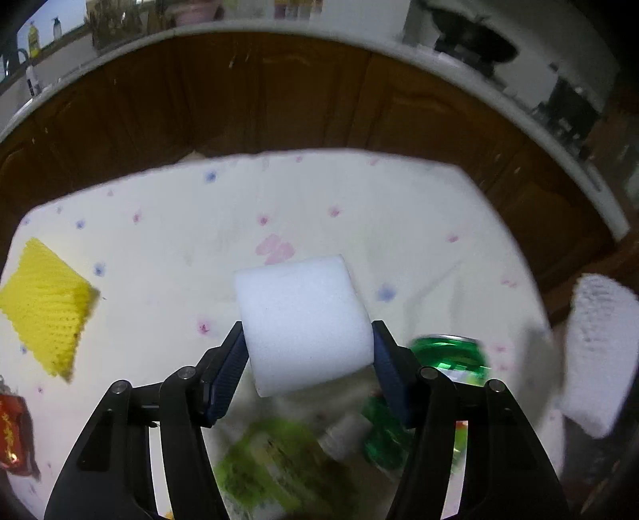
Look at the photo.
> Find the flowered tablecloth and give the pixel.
(359,224)
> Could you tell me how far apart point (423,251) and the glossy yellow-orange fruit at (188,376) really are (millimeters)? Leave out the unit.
can't see any glossy yellow-orange fruit
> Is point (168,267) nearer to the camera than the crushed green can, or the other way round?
crushed green can
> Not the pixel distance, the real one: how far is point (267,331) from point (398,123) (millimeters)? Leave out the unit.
683
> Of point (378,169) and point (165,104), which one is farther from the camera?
point (165,104)
